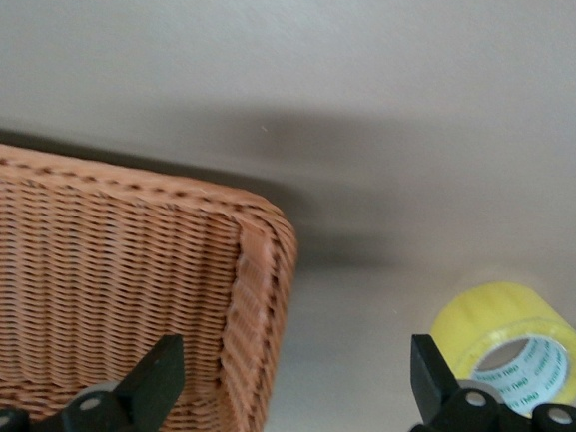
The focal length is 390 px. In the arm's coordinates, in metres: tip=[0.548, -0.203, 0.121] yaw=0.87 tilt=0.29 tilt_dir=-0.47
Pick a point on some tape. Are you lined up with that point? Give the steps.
Tape: pixel (495, 317)
Where the gripper would land: (296, 263)
Offset right in the image ≈ 0.142 m
Offset up in the image ≈ -0.070 m
Image right, in the arm's axes = (cos(yaw), sin(yaw)) = (cos(0.87), sin(0.87)) = (0.645, 0.764)
Image up, in the arm's axes = (-sin(yaw), cos(yaw)) = (-0.764, 0.645)
Move = offset right * image right + offset up * image up = 0.142 * (0.645, 0.764) + (-0.070) * (-0.764, 0.645) = (0.145, 0.063) m
Goal = tip + move = (0.548, -0.203) + (0.145, 0.063) = (0.693, -0.140) m
Distance to move = sqrt(0.145^2 + 0.063^2) = 0.158 m
Lined up (within 0.02 m)? 0.158 >= 0.02, so no
